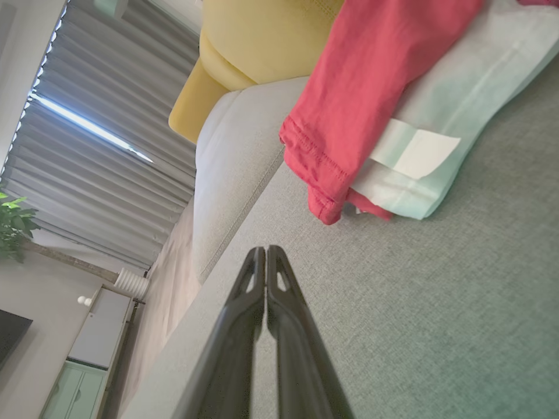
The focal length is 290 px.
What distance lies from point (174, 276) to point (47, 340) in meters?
1.292

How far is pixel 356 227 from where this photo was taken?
0.206 m

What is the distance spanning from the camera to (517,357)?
10.6 centimetres

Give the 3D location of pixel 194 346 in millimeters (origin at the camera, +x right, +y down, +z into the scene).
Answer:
(-103, 166, 329)

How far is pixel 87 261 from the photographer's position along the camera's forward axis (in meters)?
3.153

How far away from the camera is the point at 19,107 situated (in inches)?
115.92

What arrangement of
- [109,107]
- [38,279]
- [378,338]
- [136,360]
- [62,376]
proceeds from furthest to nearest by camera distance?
[109,107] → [38,279] → [136,360] → [62,376] → [378,338]

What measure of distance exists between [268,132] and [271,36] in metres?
0.239

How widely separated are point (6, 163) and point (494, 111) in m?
4.449

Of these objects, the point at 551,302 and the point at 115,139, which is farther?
the point at 115,139

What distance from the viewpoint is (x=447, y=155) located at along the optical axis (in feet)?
0.464

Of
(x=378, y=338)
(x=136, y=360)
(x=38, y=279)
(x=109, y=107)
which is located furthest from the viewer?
(x=109, y=107)

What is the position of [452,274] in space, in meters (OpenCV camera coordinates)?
(0.084, 0.032, 0.140)

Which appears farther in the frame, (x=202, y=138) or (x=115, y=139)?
(x=115, y=139)

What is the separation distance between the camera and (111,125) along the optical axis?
10.734ft

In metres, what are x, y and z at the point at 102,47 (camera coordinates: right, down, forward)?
(-1.878, -1.722, 3.012)

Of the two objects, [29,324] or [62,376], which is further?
[29,324]

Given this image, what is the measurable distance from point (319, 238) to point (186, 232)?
9.435ft

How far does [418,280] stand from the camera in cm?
15.1

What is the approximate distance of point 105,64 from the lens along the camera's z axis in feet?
10.061

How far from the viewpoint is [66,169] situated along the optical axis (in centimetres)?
330.1

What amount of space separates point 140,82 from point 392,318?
3761 millimetres

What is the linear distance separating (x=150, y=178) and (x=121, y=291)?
1.437 meters
